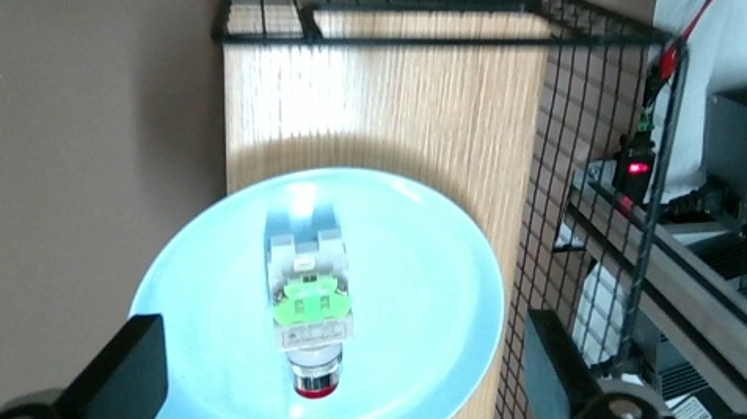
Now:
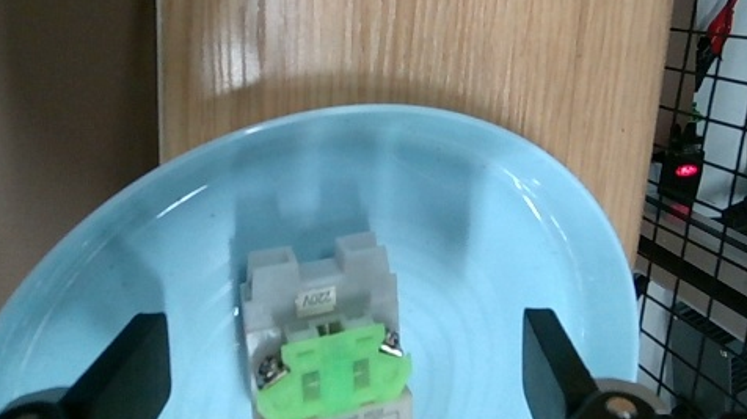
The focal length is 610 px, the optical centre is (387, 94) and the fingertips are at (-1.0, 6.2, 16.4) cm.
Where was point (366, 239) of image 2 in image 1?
[333, 234]
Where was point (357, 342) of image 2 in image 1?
[322, 287]
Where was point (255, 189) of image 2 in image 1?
[276, 205]
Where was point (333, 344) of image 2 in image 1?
[310, 287]
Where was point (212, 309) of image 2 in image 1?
[254, 263]
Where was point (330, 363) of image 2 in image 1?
[308, 296]
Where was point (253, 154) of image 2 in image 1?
[274, 189]
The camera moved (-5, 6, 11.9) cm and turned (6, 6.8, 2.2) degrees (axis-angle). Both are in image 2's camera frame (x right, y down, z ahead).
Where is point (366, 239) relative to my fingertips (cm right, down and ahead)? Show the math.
Match in image 1: (333, 234)
Lens distortion: small
With the camera's turn undone = (333, 234) rotated by (-6, -6.8, -2.2) degrees = (263, 310)
Disparity in x = 263 − 366 = -103 px
Pixels from centre = 263 − 387 = -124 px
Depth = (focal length × move right − pixels from centre × move ahead) / disparity = (610 × (-5) − (-124) × 11.9) / (-103) = (-3050 − (-1475.6)) / (-103) = -1574.4 / (-103) = 15.3 cm
Right of the camera = (x − centre x) × depth / focal length = (366 − 387) × 15.3 / 610 = -0.5 cm
Down from the camera = (y − centre y) × depth / focal length = (239 − 94) × 15.3 / 610 = 3.6 cm
Offset = (right, down, depth) − fingertips = (-0.5, 3.6, 15.3) − (-1.0, 6.2, 16.4) = (0.5, -2.6, -1.1) cm
Between the fingers? no
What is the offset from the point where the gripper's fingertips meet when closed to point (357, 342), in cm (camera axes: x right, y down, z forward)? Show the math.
Match in image 1: (322, 287)
Lens distortion: small
With the camera's turn undone = (322, 287) rotated by (-6, -6.8, -2.2) degrees = (252, 369)
Disparity in x = 252 − 357 = -105 px
Pixels from centre = 252 − 387 = -135 px
Depth = (focal length × move right − pixels from centre × move ahead) / disparity = (610 × (-5) − (-135) × 11.9) / (-105) = (-3050 − (-1606.5)) / (-105) = -1443.5 / (-105) = 13.7 cm
Right of the camera = (x − centre x) × depth / focal length = (357 − 387) × 13.7 / 610 = -0.7 cm
Down from the camera = (y − centre y) × depth / focal length = (342 − 94) × 13.7 / 610 = 5.6 cm
Offset = (right, down, depth) − fingertips = (-0.7, 5.6, 13.7) − (-1.0, 6.2, 16.4) = (0.3, -0.6, -2.7) cm
Between the fingers? maybe
